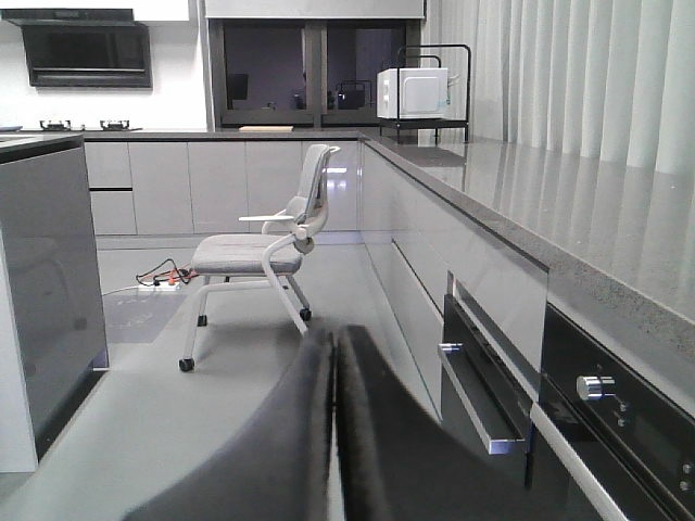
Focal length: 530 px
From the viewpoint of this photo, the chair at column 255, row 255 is 7.2 feet away.
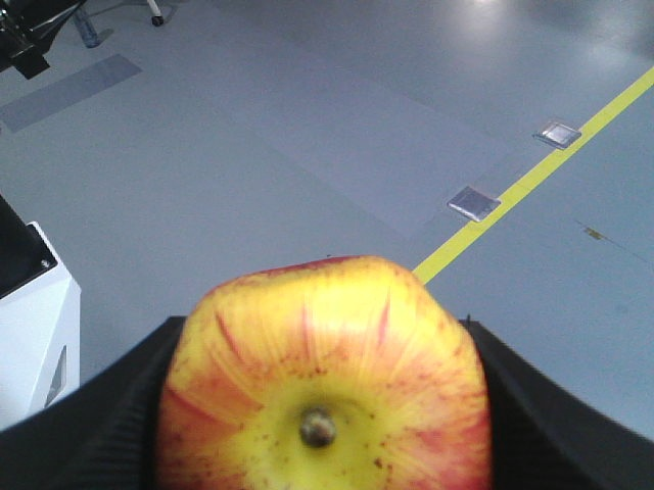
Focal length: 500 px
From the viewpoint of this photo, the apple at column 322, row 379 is 0.3 feet away.
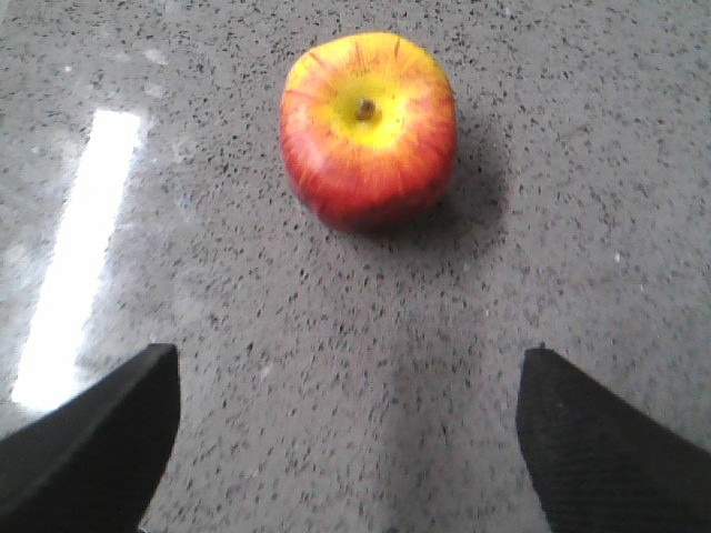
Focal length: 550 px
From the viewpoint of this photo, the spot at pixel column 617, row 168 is 0.8 feet away.
